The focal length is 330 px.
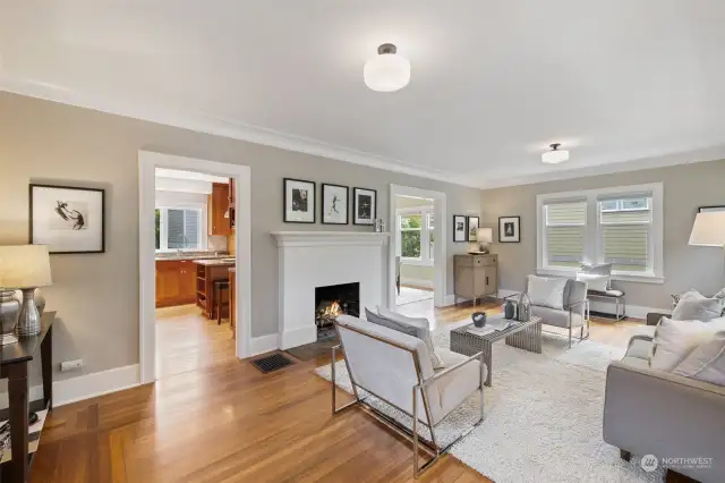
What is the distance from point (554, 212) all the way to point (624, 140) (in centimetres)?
229

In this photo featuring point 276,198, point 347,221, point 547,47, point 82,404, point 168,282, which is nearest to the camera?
point 547,47

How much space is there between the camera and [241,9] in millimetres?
1765

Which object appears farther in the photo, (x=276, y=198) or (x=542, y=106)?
(x=276, y=198)

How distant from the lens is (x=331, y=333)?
455 cm

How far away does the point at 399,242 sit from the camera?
31.4ft

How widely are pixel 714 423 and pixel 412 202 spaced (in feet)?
25.6

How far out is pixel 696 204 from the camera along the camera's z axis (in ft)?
15.6

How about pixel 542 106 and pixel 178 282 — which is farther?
pixel 178 282

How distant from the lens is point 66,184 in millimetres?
2709

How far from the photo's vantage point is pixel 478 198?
7223 millimetres

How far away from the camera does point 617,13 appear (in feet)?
5.87

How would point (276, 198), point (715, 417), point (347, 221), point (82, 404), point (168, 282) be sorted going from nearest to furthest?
point (715, 417), point (82, 404), point (276, 198), point (347, 221), point (168, 282)

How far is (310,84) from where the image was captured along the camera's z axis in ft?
8.63

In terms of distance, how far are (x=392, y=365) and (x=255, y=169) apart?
8.95ft

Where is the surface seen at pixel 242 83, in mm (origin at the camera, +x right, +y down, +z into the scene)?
(-934, -1235, 2611)

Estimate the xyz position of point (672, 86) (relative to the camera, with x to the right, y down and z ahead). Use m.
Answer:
(2.47, -1.23, 2.67)

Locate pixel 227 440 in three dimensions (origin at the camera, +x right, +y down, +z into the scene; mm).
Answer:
(-904, 1328, 2232)

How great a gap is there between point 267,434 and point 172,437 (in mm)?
640

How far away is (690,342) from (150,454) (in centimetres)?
320

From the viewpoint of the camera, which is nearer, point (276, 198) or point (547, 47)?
point (547, 47)

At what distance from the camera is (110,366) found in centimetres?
291

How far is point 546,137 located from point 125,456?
16.2 feet
